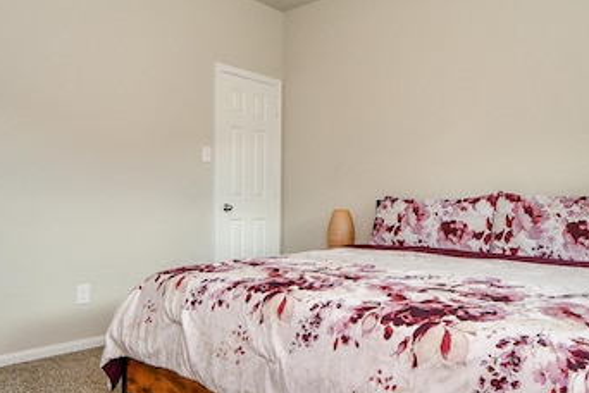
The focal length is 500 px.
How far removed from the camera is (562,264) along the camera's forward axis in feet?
8.18

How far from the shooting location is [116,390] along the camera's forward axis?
8.54ft

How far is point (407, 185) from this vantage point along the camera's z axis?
373 cm

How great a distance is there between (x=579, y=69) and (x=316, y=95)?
6.91ft

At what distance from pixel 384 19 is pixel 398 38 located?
0.22 meters

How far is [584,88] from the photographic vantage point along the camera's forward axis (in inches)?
114

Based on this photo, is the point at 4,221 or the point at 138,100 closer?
the point at 4,221

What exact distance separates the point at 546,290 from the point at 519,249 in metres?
1.16

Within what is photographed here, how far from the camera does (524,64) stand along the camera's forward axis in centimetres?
315

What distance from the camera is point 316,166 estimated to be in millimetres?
4376

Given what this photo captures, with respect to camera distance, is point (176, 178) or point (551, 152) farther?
point (176, 178)

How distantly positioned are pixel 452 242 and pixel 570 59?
1313mm

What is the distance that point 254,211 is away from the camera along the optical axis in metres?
4.39

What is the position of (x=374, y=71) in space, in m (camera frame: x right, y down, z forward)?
(0.64, -0.99, 3.96)

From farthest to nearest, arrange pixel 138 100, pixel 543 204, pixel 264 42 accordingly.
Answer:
pixel 264 42, pixel 138 100, pixel 543 204

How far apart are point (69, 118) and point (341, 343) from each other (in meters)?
2.58

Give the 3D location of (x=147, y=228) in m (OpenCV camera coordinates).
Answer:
(-1.05, 0.23, 3.68)

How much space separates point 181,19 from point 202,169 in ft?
3.75

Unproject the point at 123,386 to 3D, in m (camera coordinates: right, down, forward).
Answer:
(-0.77, 0.86, 2.32)

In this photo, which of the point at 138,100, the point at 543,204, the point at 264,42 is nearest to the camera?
the point at 543,204

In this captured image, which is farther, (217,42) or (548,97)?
(217,42)

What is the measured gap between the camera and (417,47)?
145 inches

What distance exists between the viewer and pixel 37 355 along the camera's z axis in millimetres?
3140
